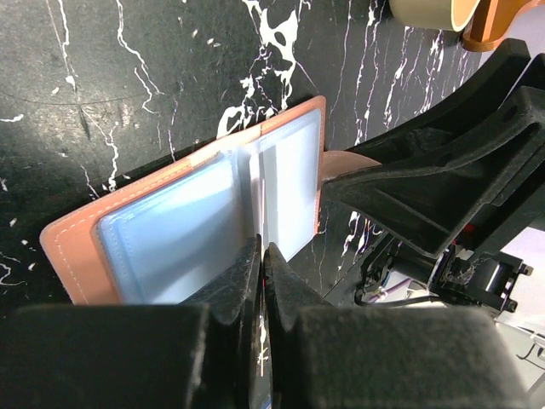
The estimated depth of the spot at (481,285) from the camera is 14.9 in.
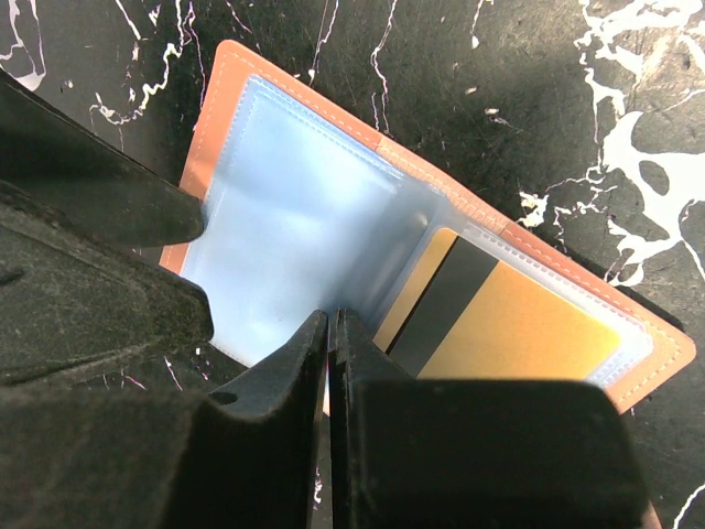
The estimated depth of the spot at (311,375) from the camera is 4.1 in.
